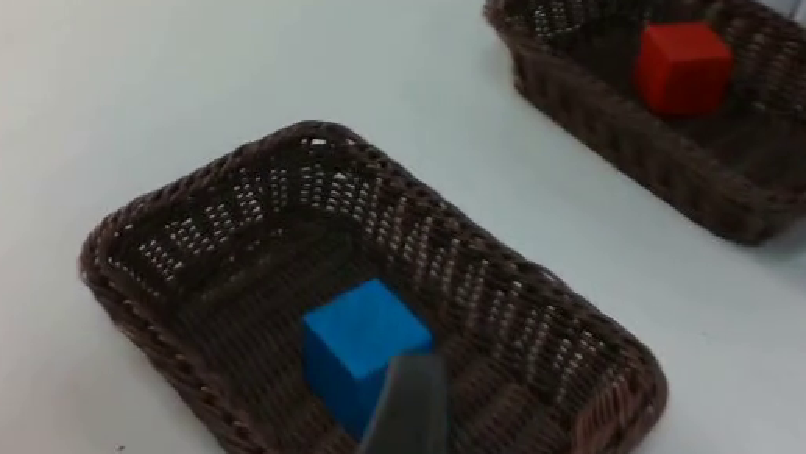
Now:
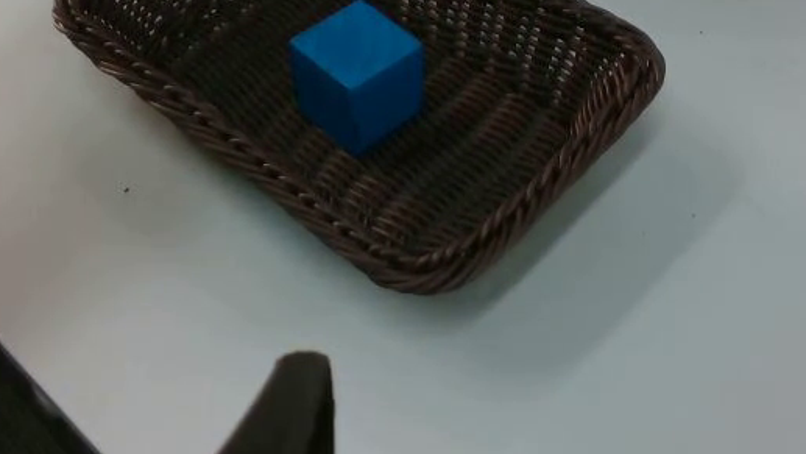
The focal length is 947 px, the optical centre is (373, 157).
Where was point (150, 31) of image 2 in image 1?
[168, 278]
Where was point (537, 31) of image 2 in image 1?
[544, 327]
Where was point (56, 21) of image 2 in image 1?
[81, 270]
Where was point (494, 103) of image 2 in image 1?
[498, 393]
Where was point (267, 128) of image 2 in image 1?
[270, 394]
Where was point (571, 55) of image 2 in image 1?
[576, 357]
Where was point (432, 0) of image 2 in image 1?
[445, 276]
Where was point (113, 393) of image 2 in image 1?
out of view
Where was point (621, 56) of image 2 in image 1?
[626, 371]
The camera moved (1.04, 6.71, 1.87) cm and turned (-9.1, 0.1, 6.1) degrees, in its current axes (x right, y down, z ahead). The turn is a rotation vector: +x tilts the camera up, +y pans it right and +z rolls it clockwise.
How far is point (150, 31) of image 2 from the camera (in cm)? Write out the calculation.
Match in image 1: (168, 278)
Lens distortion: small
Corrected for the turn = (168, 278) rotated by (9.1, -0.1, -6.1) degrees = (174, 148)
Disparity in y = 148 − 31 = 117 px
Pixels from centre = 148 − 157 = -9 px
Depth = (focal length × move down − pixels from centre × move ahead) ÷ disparity = (947 × 6.71 − (-9) × 1.87) ÷ 117 = (6354.37 − (-16.83)) ÷ 117 = 6371.2 ÷ 117 = 54.5 cm
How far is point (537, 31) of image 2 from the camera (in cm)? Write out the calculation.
Match in image 1: (544, 327)
Lens distortion: small
Corrected for the turn = (544, 327) rotated by (9.1, -0.1, -6.1) degrees = (549, 156)
Disparity in y = 156 − 31 = 125 px
Pixels from centre = 156 − 157 = -1 px
Depth = (focal length × move down − pixels from centre × move ahead) ÷ disparity = (947 × 6.71 − (-1) × 1.87) ÷ 125 = (6354.37 − (-1.87)) ÷ 125 = 6356.24 ÷ 125 = 50.8 cm
